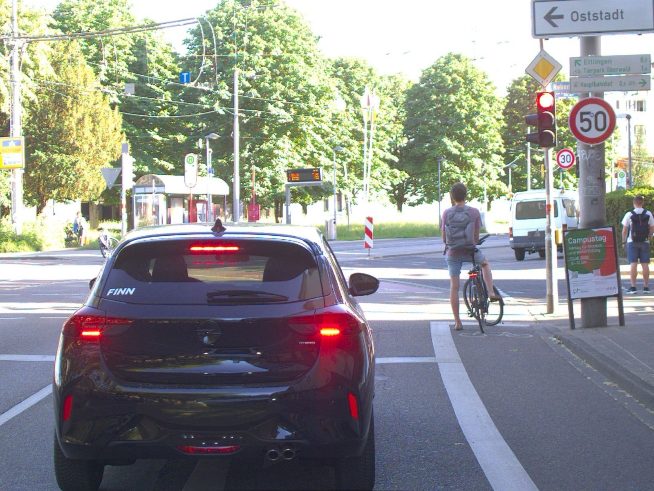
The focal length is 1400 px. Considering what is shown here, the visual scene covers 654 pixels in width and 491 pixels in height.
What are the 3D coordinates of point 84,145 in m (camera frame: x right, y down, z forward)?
(-11.04, -4.54, 63.60)

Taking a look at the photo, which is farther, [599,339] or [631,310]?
[631,310]

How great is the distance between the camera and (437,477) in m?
8.14

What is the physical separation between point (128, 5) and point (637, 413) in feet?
225

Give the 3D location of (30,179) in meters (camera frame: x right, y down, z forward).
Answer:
(-11.82, -2.60, 55.58)

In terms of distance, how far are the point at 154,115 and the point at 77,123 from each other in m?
14.0

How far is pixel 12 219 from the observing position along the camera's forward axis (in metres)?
56.0

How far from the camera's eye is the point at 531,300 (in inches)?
940

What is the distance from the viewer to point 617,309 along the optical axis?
2134 cm

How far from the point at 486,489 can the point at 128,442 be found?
212 cm

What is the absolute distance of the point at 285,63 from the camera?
75.2 metres

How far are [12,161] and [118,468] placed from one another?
50.2 m

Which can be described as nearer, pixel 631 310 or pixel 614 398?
pixel 614 398

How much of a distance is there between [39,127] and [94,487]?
58.0m

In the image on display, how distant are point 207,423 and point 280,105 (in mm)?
66850

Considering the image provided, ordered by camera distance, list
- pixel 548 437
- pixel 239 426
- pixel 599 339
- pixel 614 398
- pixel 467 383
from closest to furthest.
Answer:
pixel 239 426
pixel 548 437
pixel 614 398
pixel 467 383
pixel 599 339

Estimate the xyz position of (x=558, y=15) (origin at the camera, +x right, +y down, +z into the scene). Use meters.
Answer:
(2.88, -2.84, 17.48)

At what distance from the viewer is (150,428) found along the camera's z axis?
6.60 m

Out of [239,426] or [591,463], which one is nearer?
[239,426]

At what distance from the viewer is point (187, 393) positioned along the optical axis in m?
6.93

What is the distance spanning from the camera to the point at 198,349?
6.88 m

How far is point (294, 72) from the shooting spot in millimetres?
75240

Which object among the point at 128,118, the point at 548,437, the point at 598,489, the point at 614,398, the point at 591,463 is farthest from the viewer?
the point at 128,118
